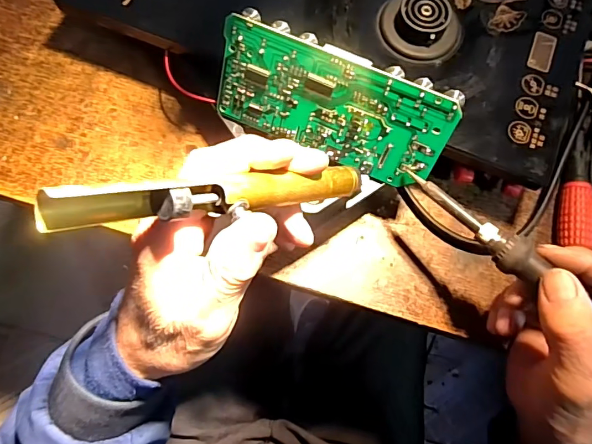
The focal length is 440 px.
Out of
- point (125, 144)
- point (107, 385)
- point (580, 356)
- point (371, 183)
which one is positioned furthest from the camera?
point (125, 144)

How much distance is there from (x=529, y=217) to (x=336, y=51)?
0.617 ft

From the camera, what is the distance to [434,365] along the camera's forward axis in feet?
3.41

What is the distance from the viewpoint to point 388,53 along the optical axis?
30.4cm

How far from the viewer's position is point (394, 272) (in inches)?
12.41

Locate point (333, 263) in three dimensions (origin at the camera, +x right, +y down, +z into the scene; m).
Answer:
(0.027, 0.030, 0.316)

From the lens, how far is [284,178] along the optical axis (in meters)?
0.22

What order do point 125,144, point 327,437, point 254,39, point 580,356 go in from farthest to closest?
point 327,437
point 125,144
point 254,39
point 580,356

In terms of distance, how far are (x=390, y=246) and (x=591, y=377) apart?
142mm

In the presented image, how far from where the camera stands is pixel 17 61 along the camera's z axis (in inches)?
13.59

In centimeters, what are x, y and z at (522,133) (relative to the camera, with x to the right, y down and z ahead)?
(15.3, -6.0, 29.5)

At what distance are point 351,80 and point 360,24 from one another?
0.248ft

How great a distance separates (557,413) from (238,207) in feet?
0.66

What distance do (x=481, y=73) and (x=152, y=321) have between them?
0.27 m

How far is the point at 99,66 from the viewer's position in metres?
0.35

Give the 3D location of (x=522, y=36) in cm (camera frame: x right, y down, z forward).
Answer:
(16.4, -13.4, 31.5)

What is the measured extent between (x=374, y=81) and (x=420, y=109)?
3.2 centimetres

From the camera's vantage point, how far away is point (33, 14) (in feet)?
1.17

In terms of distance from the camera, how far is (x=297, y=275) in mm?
312

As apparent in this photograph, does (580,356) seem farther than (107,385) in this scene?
No

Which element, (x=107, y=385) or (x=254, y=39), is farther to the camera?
(x=254, y=39)

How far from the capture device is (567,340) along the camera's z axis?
0.707ft

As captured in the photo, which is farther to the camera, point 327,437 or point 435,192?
point 327,437
